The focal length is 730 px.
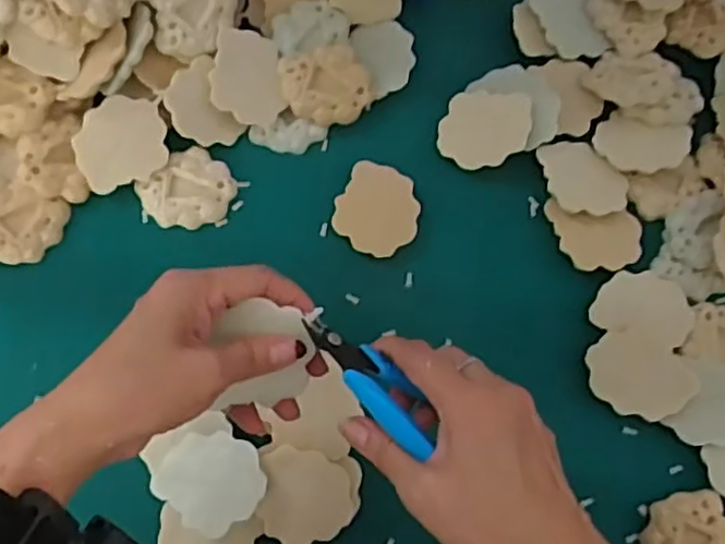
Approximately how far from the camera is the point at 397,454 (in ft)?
1.094

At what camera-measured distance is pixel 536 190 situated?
20.60 inches

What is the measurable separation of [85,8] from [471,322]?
32.4 centimetres

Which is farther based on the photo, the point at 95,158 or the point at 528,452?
the point at 95,158

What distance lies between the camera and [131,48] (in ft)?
1.567

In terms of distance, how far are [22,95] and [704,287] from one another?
1.564 feet

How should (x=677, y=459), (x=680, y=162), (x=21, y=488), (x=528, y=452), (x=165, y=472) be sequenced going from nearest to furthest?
(x=21, y=488) → (x=528, y=452) → (x=165, y=472) → (x=677, y=459) → (x=680, y=162)

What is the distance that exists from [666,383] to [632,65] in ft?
0.730

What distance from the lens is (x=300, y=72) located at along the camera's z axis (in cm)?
50.8

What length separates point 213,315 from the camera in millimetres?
337

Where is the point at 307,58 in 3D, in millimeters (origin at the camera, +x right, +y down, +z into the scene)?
(-38, -149, 511)

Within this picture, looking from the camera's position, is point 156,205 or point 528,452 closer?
point 528,452

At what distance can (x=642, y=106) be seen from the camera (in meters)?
0.531

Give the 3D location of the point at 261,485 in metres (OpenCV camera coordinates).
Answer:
(-0.060, 0.126, 0.432)

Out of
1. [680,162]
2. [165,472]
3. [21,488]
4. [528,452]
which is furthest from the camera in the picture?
[680,162]

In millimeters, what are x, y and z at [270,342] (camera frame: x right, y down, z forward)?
(-44, 34, 349)

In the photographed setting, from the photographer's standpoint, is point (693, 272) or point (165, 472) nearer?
point (165, 472)

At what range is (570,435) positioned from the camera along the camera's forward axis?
49.2cm

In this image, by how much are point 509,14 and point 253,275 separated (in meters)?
0.325

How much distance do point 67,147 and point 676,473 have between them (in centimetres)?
45.5

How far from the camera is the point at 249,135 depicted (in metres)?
0.522

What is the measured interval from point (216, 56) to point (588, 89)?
0.870 ft

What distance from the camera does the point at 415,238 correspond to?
508 mm
